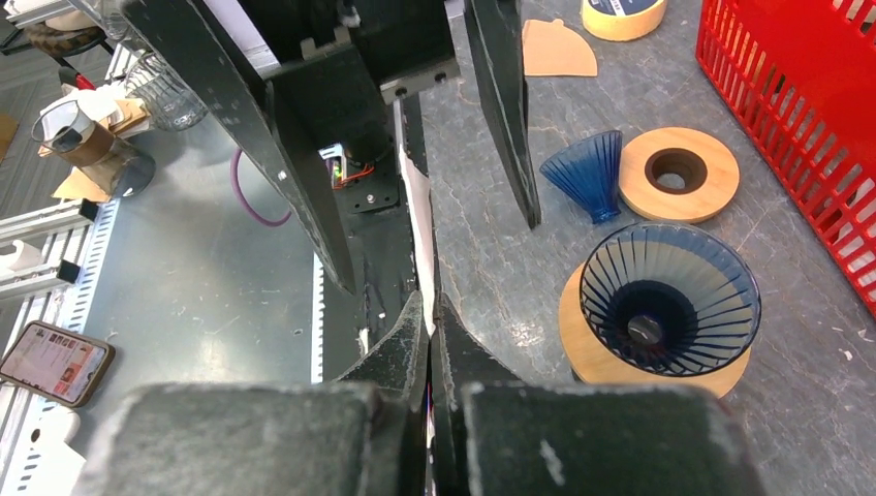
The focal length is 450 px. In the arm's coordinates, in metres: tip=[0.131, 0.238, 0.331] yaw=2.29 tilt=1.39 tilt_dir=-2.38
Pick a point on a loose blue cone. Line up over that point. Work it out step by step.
Loose blue cone: pixel (588, 169)
Spot straight below the gripper: (505, 425)
Offset right in the image ≈ 0.110 m
Offset up in the image ≈ 0.235 m
Image right, in the arm's axes = (cos(yaw), sin(yaw)) = (cos(2.29), sin(2.29)) = (-0.659, 0.752)
Image up, in the arm's axes = (-sin(yaw), cos(yaw)) = (-0.752, -0.659)
Move = offset right · image right + offset up · image up = 0.110 · (-0.659, 0.752) + 0.235 · (-0.752, -0.659) = (-0.249, -0.072) m
Goal = tip + move = (0.131, 0.238) + (-0.249, -0.072) = (-0.118, 0.166) m
Distance to move = √((-0.249)² + (-0.072)²) = 0.259 m
Already lined up (within 0.02 m)? 0.259 ≥ 0.02, so no
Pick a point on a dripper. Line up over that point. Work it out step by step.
Dripper: pixel (662, 305)
Spot straight below the gripper: (505, 425)
Offset right in the image ≈ 0.125 m
Offset up in the image ≈ 0.056 m
Image right, in the arm's axes = (cos(yaw), sin(yaw)) = (cos(2.29), sin(2.29)) = (-0.659, 0.752)
Image up, in the arm's axes = (-sin(yaw), cos(yaw)) = (-0.752, -0.659)
Move = offset right · image right + offset up · image up = 0.125 · (-0.659, 0.752) + 0.056 · (-0.752, -0.659) = (-0.124, 0.057) m
Goal = tip + move = (0.131, 0.238) + (-0.124, 0.057) = (0.007, 0.295) m
Distance to move = √((-0.124)² + 0.057²) = 0.136 m
Already lined up (within 0.02 m)? 0.136 ≥ 0.02, so no
